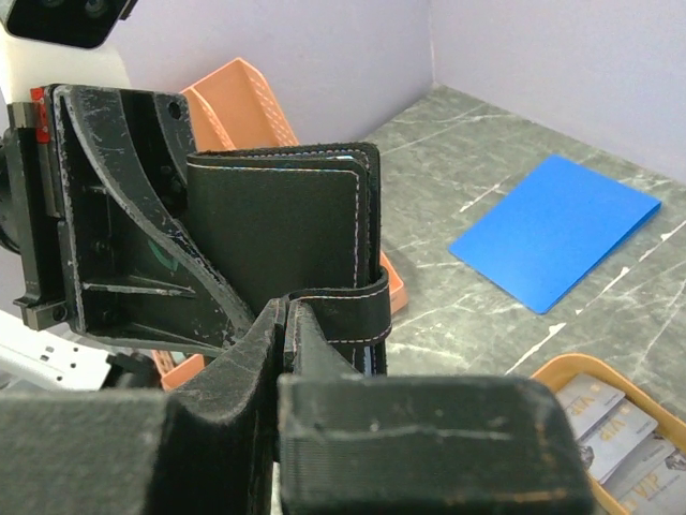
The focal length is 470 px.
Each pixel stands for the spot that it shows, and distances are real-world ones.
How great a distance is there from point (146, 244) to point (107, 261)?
0.79 inches

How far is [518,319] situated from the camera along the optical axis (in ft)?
1.953

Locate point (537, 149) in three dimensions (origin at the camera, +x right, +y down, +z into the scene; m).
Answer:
(0.310, -0.173, 0.767)

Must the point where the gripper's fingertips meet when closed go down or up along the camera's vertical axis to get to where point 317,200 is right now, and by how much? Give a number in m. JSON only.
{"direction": "up", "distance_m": 0.037}

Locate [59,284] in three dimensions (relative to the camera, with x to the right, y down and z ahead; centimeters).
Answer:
(-11.7, 1.1, 18.2)

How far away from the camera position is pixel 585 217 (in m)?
0.647

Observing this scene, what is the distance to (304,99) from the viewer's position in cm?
81.7

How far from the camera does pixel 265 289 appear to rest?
0.542ft

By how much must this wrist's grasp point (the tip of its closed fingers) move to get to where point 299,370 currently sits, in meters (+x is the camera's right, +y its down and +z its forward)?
(0.008, 0.004, -0.059)

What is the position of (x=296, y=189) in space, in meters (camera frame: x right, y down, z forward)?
(-0.016, -0.022, 0.152)

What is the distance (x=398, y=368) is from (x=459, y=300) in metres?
0.124

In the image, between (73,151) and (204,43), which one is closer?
(73,151)

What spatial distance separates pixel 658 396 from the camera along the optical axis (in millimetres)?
503

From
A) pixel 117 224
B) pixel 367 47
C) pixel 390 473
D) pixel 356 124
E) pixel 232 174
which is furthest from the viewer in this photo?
pixel 356 124

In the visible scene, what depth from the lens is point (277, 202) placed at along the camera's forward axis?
0.509 feet

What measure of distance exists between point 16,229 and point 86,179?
36 mm

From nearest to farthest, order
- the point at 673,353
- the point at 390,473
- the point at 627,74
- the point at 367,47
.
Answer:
the point at 390,473 < the point at 673,353 < the point at 627,74 < the point at 367,47

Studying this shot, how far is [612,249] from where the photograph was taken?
61.8 centimetres

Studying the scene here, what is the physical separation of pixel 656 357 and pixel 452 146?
0.450m

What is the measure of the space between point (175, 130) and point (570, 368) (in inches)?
19.22

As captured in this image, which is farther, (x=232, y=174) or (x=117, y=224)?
(x=117, y=224)

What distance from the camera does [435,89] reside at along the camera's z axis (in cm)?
94.5

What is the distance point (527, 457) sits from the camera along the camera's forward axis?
3.2cm

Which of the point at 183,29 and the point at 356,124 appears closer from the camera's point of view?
the point at 183,29

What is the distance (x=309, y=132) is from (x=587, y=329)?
0.555 metres

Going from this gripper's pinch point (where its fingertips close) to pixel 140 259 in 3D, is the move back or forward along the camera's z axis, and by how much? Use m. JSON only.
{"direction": "forward", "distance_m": 0.033}

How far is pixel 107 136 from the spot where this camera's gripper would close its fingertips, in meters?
0.096
